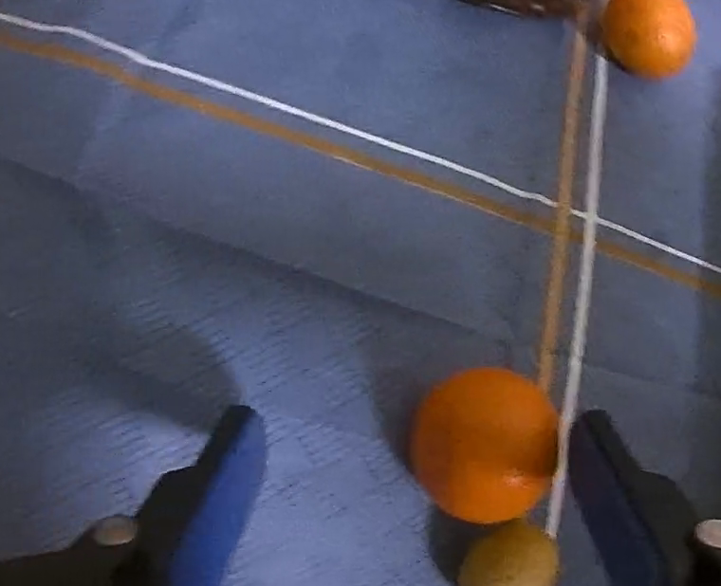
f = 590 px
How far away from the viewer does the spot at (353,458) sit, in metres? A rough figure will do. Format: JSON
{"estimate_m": 0.14}
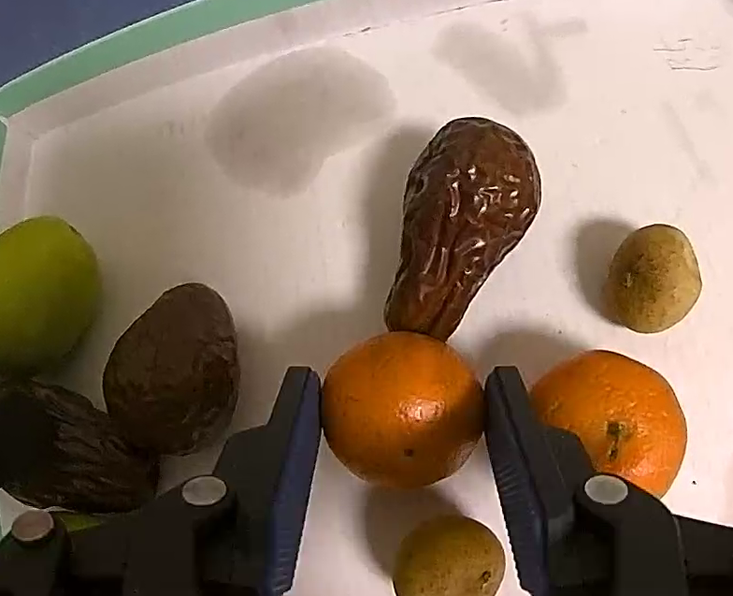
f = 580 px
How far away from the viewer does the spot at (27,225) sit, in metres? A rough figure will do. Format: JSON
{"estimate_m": 0.14}
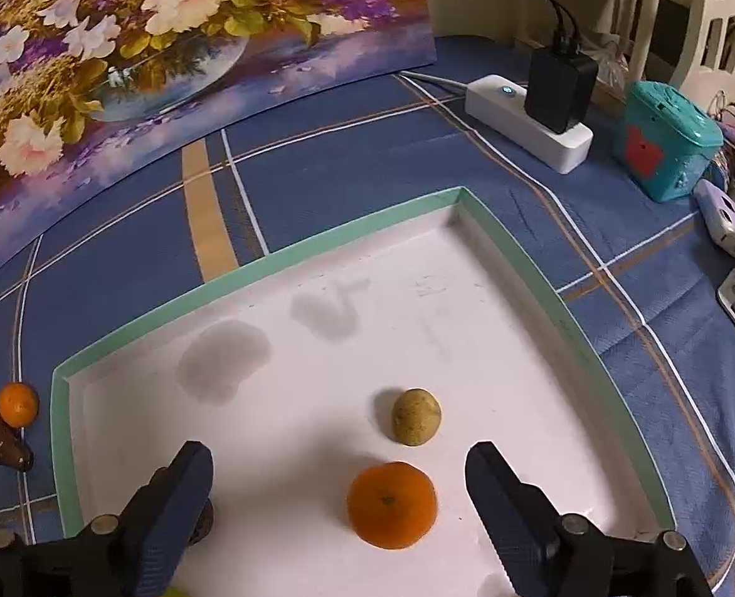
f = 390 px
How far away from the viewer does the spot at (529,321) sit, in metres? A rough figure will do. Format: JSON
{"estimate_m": 0.20}
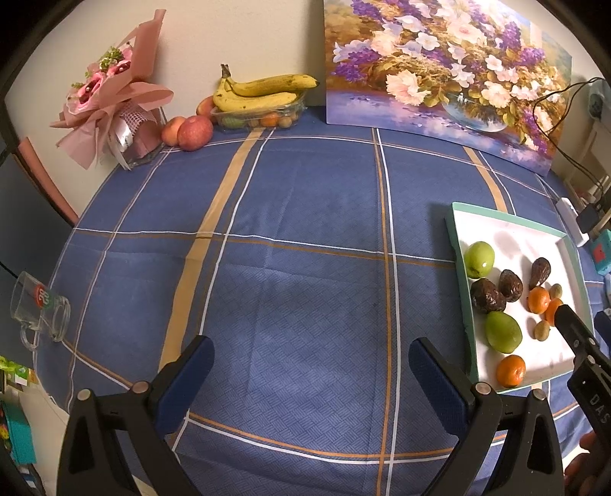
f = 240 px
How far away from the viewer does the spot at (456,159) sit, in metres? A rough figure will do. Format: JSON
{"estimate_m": 0.33}
